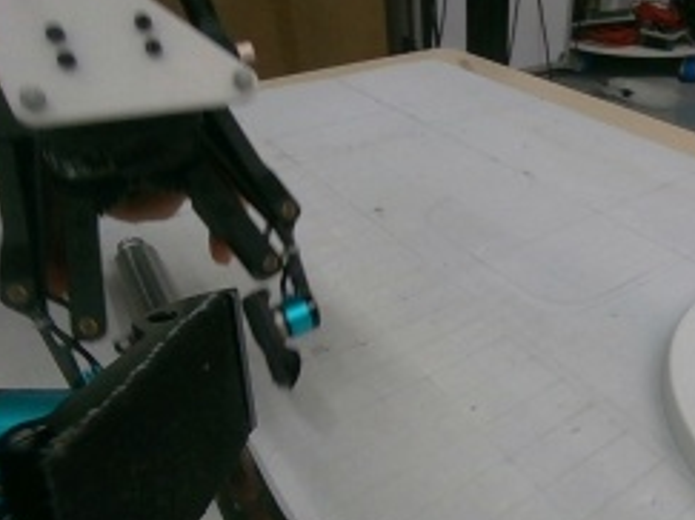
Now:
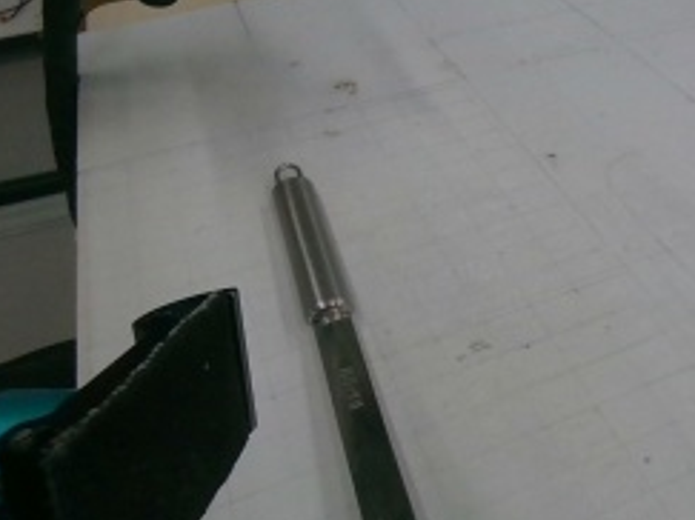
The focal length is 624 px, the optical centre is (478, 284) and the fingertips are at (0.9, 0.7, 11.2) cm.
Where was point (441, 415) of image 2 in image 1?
[287, 405]
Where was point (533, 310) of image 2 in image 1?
[367, 317]
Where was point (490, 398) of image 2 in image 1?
[332, 385]
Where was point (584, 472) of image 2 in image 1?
[419, 426]
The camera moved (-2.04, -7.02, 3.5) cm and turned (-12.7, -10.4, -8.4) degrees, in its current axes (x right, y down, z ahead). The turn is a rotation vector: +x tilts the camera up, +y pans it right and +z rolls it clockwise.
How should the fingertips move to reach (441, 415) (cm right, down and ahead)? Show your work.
In image 1: (287, 405)
Lens distortion: small
Without the rotation = (287, 405) rotated by (12.7, 10.4, 8.4) degrees = (403, 244)
Shift in y = 244 - 415 = -171 px
Pixels from centre = 244 - 284 = -40 px
Depth = (focal length * move down - pixels from centre * move ahead) / shift = (624 * (-7.02) - (-40) * 3.5) / (-171) = (-4380.48 - (-140)) / (-171) = -4240.48 / (-171) = 24.8 cm
Right of the camera = (x - centre x) * depth / focal length = (441 - 478) * 24.8 / 624 = -1.5 cm
Down from the camera = (y - centre y) * depth / focal length = (415 - 284) * 24.8 / 624 = 5.2 cm
Offset = (right, down, depth) - fingertips = (-1.5, 5.2, 24.8) - (0.9, 0.7, 11.2) = (-2.4, 4.5, 13.6) cm
Between the fingers? no
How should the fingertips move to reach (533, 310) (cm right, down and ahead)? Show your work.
In image 1: (367, 317)
Lens distortion: small
Without the rotation = (367, 317) rotated by (12.7, 10.4, 8.4) degrees = (487, 170)
Shift in y = 170 - 310 = -140 px
Pixels from centre = 170 - 284 = -114 px
Depth = (focal length * move down - pixels from centre * move ahead) / shift = (624 * (-7.02) - (-114) * 3.5) / (-140) = (-4380.48 - (-399)) / (-140) = -3981.48 / (-140) = 28.4 cm
Right of the camera = (x - centre x) * depth / focal length = (533 - 478) * 28.4 / 624 = 2.5 cm
Down from the camera = (y - centre y) * depth / focal length = (310 - 284) * 28.4 / 624 = 1.2 cm
Offset = (right, down, depth) - fingertips = (2.5, 1.2, 28.4) - (0.9, 0.7, 11.2) = (1.6, 0.5, 17.2) cm
Between the fingers? no
